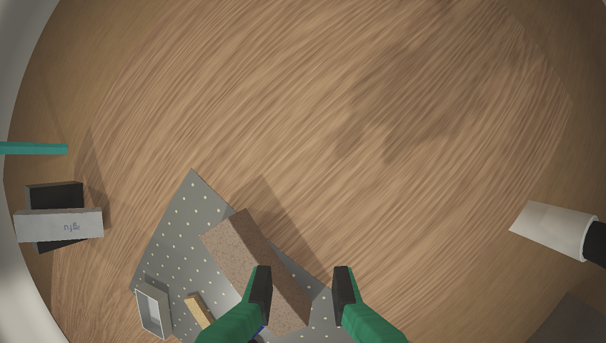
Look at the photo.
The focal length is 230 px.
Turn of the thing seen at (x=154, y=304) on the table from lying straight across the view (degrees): 80
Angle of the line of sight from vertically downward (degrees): 8
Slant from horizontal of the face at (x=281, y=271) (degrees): 90
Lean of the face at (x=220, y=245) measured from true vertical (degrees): 90
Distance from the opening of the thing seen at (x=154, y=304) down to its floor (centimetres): 2.3
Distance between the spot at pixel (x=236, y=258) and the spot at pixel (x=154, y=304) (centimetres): 23.7
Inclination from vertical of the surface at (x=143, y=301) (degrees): 1
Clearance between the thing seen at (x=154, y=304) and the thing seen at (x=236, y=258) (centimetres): 16.0
